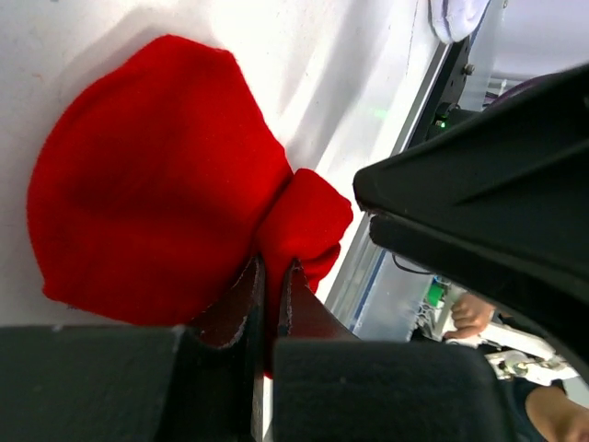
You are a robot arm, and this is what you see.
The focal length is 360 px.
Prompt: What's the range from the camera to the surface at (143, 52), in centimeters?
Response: About 8.8 cm.

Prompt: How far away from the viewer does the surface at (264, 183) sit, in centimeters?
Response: About 13.5 cm.

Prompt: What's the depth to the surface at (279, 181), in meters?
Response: About 0.143 m.

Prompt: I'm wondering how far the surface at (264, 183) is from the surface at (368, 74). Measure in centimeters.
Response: About 11.3 cm.

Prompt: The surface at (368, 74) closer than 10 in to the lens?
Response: Yes.

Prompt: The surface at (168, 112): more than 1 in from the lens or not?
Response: Yes.

